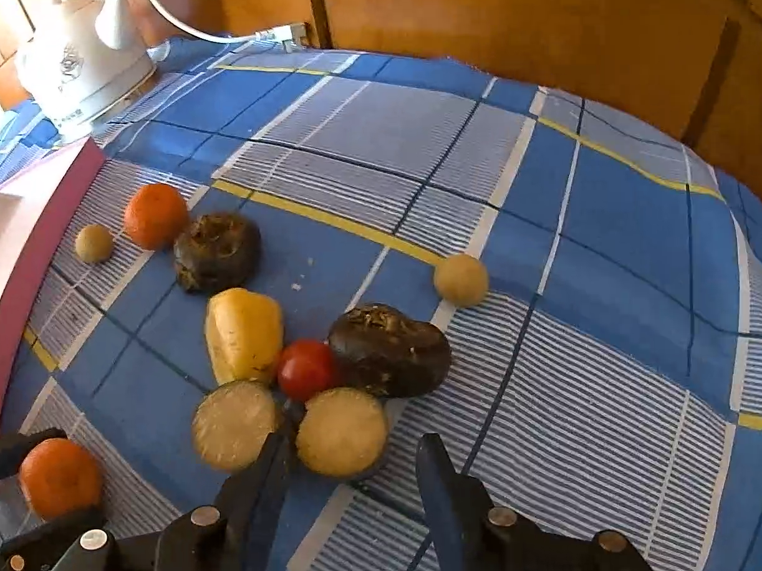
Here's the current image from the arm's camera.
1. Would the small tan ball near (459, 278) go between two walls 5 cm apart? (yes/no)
yes
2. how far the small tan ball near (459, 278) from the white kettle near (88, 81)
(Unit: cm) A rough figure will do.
43 cm
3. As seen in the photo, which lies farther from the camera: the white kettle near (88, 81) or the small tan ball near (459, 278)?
the white kettle
